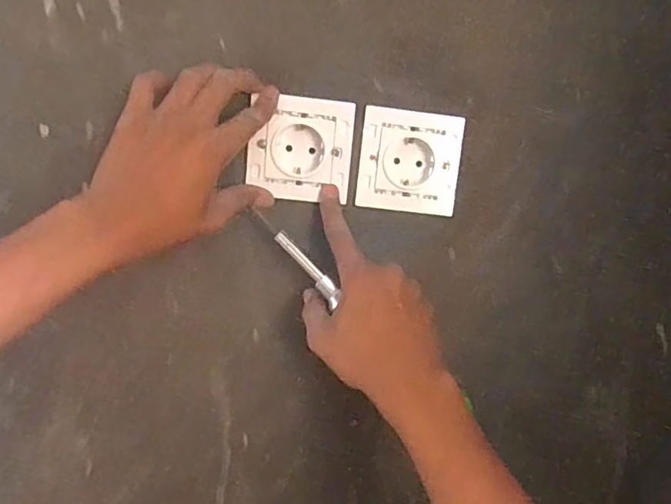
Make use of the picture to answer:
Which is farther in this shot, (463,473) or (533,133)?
(533,133)

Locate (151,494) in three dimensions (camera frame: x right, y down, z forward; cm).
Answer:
(-16.4, 21.7, 49.6)

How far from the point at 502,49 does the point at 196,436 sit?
424mm

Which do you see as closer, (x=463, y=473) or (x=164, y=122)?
(x=463, y=473)

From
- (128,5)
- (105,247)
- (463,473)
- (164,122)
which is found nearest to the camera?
(463,473)

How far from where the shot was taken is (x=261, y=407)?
18.95 inches

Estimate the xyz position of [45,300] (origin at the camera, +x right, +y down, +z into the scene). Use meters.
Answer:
(-0.162, 0.027, 0.316)

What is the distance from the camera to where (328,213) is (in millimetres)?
430

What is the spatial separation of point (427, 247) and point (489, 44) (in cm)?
17.4

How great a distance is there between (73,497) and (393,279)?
13.88 inches

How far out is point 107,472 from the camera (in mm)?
493

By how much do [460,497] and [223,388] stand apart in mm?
246

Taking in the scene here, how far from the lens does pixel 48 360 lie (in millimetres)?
465

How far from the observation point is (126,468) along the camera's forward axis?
1.620 ft

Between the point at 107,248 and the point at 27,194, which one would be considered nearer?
the point at 107,248

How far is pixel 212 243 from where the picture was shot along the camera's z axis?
440 millimetres

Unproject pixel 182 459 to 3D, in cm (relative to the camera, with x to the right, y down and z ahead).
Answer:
(-13.5, 18.5, 49.1)

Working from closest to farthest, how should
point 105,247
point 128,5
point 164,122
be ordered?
point 105,247 < point 164,122 < point 128,5

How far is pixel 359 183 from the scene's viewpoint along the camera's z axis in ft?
1.461

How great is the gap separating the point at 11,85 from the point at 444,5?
34.3cm

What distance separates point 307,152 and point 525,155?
0.184m

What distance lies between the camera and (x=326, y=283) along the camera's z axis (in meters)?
0.413

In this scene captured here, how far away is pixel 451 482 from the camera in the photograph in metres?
0.302
